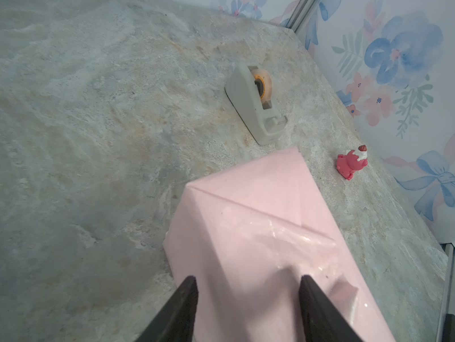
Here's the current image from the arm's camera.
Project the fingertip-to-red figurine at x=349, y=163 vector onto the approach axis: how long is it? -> 26.9 cm
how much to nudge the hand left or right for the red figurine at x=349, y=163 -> right: 18.8 cm
